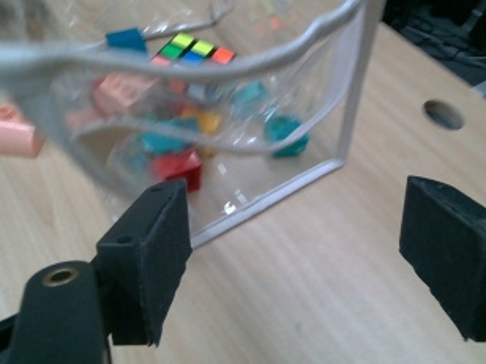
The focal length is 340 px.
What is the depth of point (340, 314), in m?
0.24
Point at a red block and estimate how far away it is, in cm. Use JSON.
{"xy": [179, 164], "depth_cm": 25.1}
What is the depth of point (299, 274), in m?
0.25
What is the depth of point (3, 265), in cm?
21.8
